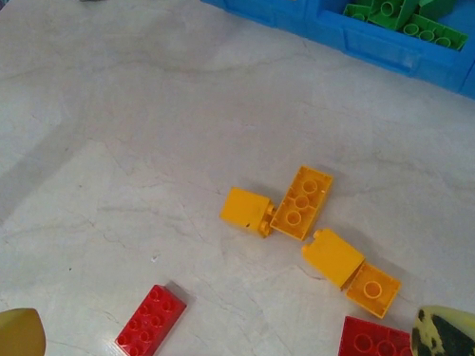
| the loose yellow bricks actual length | 64 millimetres |
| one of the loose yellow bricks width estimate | 33 millimetres |
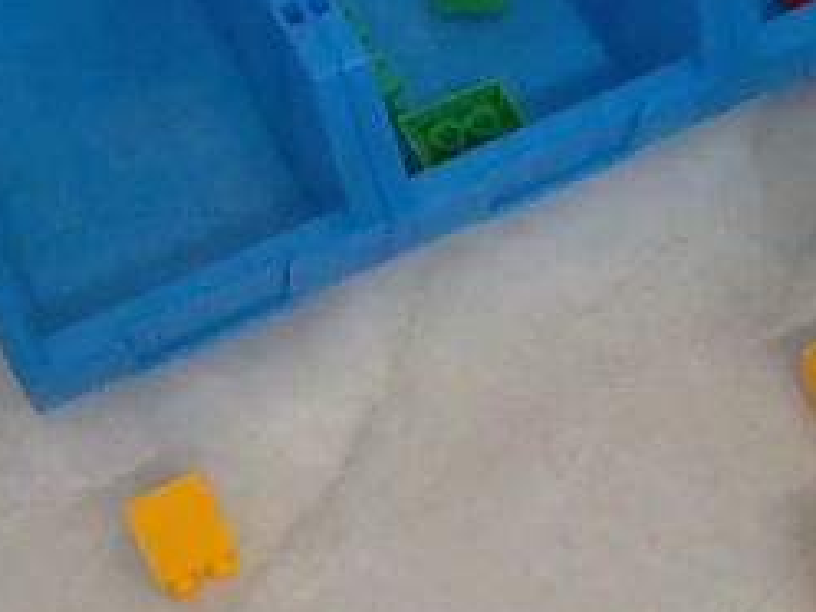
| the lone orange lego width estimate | 34 millimetres |
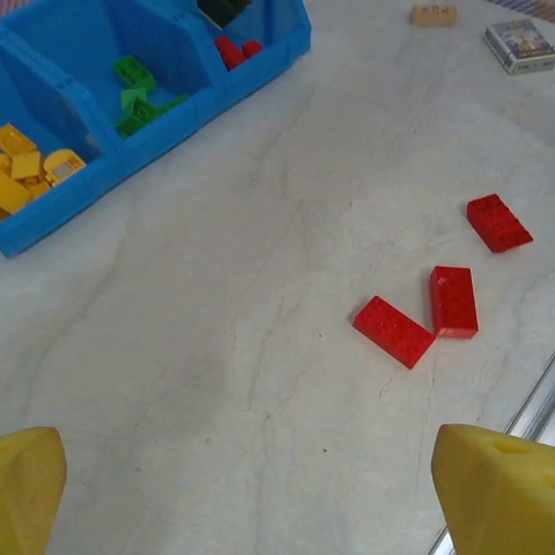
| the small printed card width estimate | 68 millimetres |
